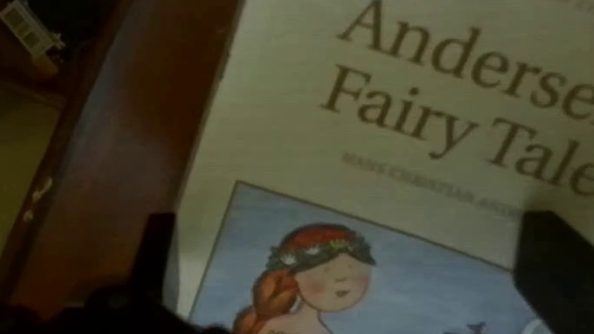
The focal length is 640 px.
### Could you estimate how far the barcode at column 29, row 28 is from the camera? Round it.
65 cm

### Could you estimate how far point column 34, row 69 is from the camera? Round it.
67 cm

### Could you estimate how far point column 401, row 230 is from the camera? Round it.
17 cm

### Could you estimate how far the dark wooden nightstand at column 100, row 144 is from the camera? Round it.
18 cm

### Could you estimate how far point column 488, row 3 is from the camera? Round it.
15 cm

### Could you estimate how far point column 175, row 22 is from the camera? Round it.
17 cm

